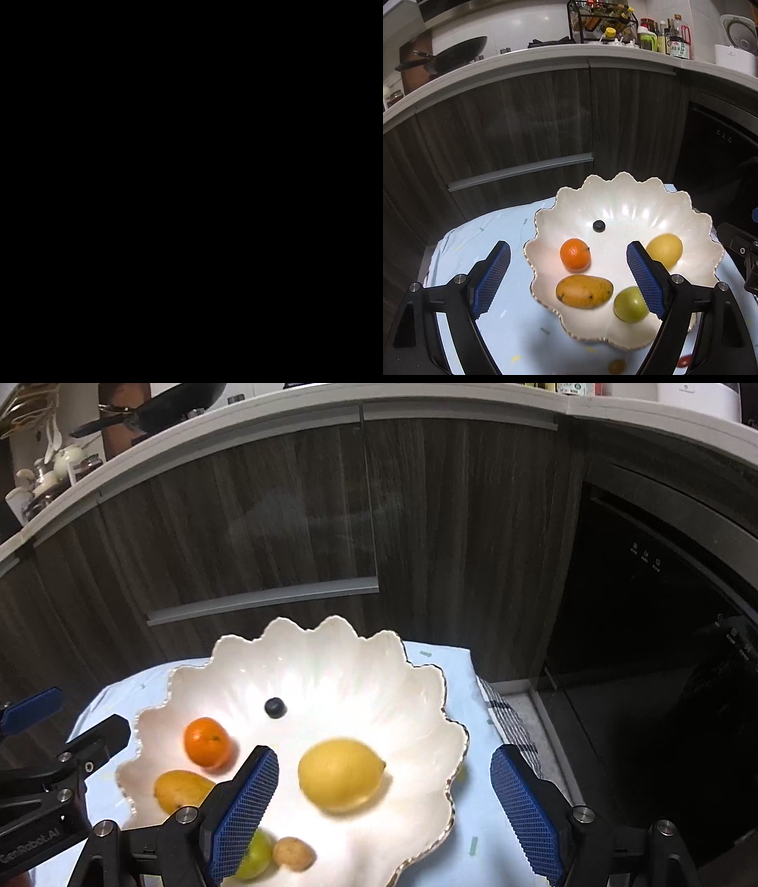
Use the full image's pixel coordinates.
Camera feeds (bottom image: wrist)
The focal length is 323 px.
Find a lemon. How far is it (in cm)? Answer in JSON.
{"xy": [341, 774], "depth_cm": 20.4}
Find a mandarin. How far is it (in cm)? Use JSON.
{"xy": [207, 741], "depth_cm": 24.8}
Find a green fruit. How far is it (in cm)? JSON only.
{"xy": [253, 858], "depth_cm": 17.5}
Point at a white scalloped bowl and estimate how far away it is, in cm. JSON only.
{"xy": [327, 646], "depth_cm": 31.5}
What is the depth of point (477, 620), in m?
0.706
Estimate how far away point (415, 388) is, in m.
0.363
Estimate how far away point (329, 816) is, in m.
0.230
